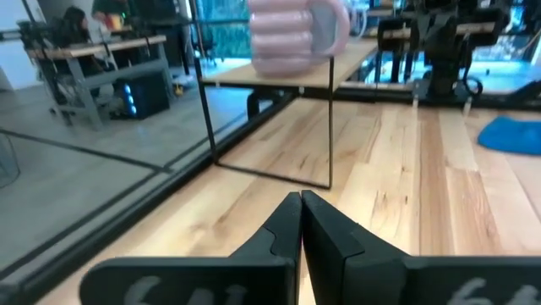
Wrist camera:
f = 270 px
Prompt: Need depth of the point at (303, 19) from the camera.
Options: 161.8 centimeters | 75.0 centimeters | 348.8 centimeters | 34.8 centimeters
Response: 34.8 centimeters

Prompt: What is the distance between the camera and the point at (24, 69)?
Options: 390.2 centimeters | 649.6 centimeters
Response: 390.2 centimeters

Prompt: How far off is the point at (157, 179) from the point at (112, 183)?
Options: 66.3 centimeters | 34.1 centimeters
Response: 34.1 centimeters

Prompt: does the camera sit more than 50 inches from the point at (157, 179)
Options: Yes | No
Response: Yes

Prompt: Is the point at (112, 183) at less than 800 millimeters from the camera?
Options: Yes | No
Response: No

